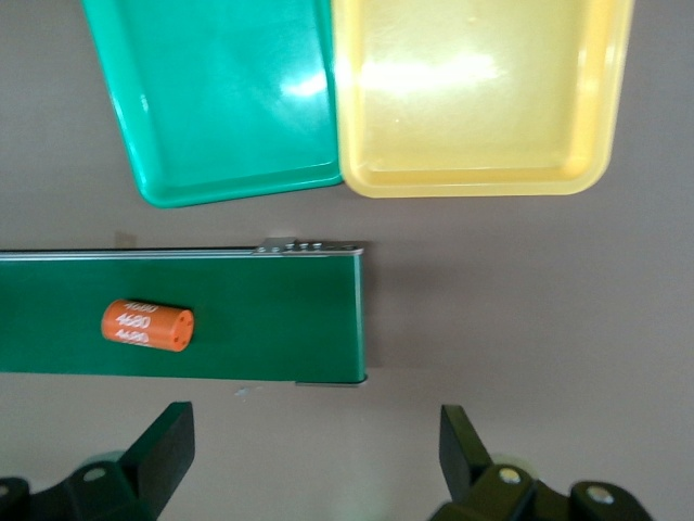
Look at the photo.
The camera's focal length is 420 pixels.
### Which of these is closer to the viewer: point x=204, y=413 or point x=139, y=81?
Point x=139, y=81.

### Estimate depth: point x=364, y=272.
19.8 inches.

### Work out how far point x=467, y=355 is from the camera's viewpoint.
20.5 inches.

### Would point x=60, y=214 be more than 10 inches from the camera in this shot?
Yep.

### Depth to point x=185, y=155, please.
19.0 inches.

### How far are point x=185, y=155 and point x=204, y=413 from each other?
14.1 inches.

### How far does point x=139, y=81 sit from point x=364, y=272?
13.1 inches.

